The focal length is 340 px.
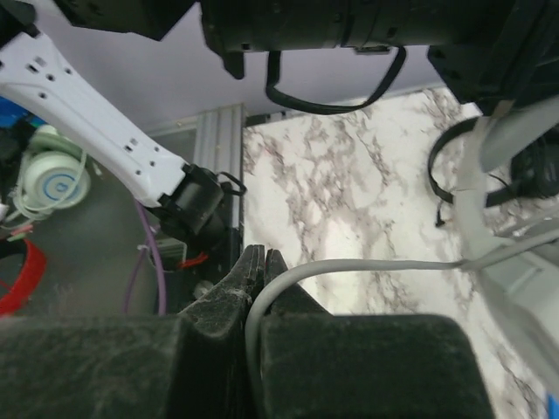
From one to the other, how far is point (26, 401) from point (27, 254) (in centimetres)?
64.6

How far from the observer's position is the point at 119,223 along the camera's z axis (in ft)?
1.950

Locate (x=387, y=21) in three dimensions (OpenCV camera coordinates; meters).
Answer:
(0.040, -0.073, 0.130)

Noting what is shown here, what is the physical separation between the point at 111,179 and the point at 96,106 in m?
0.348

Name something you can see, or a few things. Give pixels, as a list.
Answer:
- grey cable (349,266)

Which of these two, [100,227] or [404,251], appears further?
[100,227]

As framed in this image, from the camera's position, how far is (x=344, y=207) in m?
0.514

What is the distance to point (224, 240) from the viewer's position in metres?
0.518

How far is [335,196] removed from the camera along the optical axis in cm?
52.6

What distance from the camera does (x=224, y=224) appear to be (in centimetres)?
52.3

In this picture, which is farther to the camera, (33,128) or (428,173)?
(33,128)

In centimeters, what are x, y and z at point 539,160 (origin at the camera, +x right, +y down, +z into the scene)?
(31.9, -6.4, 42.0)

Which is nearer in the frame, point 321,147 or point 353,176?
point 353,176

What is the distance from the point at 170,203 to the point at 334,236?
0.757 ft

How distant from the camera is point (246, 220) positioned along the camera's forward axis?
540 millimetres

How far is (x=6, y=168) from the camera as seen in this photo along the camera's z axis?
605 mm

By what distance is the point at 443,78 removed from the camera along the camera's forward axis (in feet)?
0.561

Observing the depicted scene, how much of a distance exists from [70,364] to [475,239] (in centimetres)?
18.2
